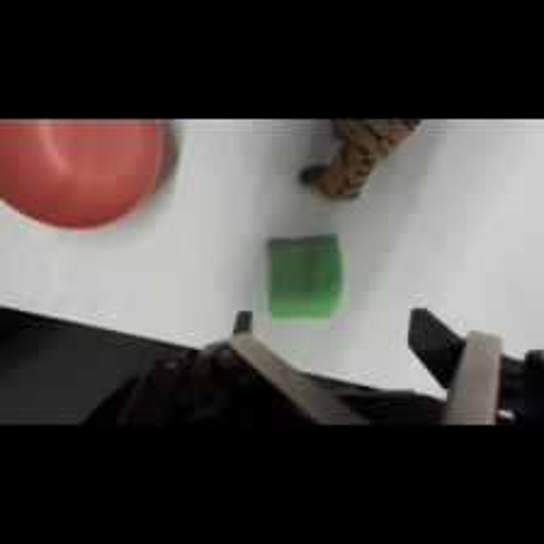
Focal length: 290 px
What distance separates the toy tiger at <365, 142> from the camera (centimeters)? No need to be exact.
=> 24cm
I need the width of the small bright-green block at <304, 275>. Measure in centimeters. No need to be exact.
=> 8cm
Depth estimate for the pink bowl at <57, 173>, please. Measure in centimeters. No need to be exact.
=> 30cm
